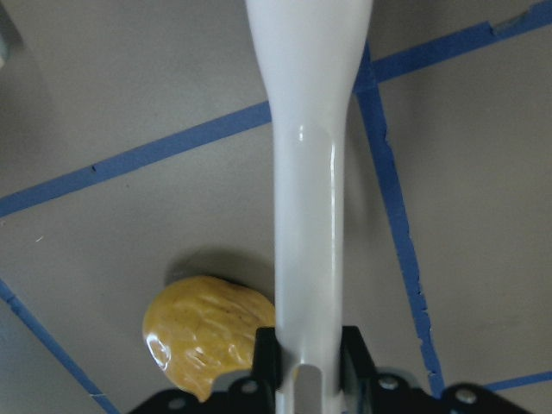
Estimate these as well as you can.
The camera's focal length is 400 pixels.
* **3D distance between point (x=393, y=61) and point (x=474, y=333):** 18 centimeters
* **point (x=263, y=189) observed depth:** 21 centimeters
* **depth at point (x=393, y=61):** 17 centimeters
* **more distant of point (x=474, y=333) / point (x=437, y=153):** Point (x=474, y=333)
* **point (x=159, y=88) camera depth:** 18 centimeters
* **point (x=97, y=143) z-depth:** 19 centimeters
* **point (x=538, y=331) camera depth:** 25 centimeters
